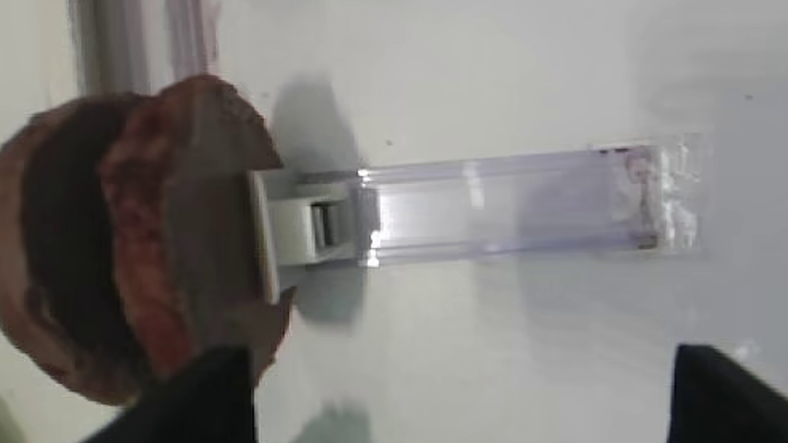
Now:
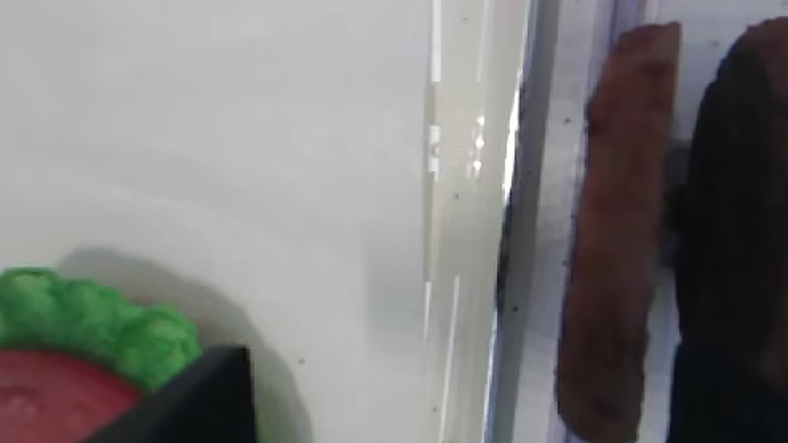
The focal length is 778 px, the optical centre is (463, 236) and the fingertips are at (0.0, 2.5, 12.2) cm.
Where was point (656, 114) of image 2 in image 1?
[21, 157]
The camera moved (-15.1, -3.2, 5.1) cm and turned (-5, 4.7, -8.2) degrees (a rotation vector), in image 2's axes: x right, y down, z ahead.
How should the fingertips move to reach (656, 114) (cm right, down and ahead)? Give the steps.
In image 1: (21, 157)
Lens distortion: small
Without the rotation = (21, 157) rotated by (5, -4.7, 8.2) degrees = (-54, 10)
Shift in x = -54 - 656 = -710 px
Pixels from centre = -54 - 463 = -517 px
Depth = (focal length * move right - pixels from centre * move ahead) / shift = (778 * (-15.1) - (-517) * 5.1) / (-710) = (-11747.8 - (-2636.7)) / (-710) = -9111.1 / (-710) = 12.8 cm
Right of the camera = (x - centre x) * depth / focal length = (656 - 463) * 12.8 / 778 = 3.2 cm
Down from the camera = (y - centre y) * depth / focal length = (114 - 236) * 12.8 / 778 = -2.0 cm
Offset = (right, down, depth) - fingertips = (3.2, -2.0, 12.8) - (0.0, 2.5, 12.2) = (3.2, -4.5, 0.6) cm
Between the fingers? no
